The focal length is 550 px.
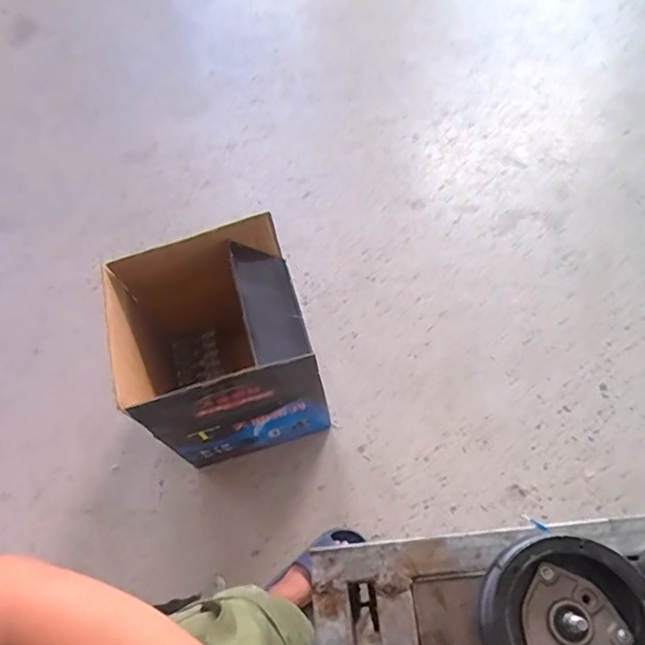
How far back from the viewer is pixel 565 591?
0.384m

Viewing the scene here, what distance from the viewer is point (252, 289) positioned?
124.0 centimetres

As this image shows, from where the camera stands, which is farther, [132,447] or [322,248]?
[322,248]

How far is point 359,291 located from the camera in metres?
1.643

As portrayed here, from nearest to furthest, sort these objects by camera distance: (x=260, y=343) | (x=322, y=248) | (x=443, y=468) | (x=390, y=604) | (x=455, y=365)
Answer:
(x=390, y=604), (x=260, y=343), (x=443, y=468), (x=455, y=365), (x=322, y=248)

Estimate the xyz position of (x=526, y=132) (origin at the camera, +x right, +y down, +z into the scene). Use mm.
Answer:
(724, -673, 1953)

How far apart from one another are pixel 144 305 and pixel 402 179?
998mm

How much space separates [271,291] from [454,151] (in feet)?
3.445

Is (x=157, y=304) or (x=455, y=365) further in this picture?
(x=455, y=365)

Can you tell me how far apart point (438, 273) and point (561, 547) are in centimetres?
131.7

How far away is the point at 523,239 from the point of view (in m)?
1.702

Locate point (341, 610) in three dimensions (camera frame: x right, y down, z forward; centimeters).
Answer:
(1.9, 27.9, 53.6)

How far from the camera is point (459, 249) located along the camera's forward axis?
1.698 metres

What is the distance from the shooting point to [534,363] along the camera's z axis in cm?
148.9

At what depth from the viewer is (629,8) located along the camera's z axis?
2.281 meters

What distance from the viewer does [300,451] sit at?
55.85 inches

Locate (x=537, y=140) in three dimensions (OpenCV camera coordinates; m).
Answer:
(0.754, -0.637, 1.935)

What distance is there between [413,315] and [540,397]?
404mm

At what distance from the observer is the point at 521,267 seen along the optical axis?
1646 mm

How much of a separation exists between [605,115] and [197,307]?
1.626 m

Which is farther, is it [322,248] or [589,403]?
[322,248]

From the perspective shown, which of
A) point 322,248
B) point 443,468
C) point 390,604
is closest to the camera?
point 390,604

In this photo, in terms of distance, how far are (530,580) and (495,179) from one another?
5.462ft
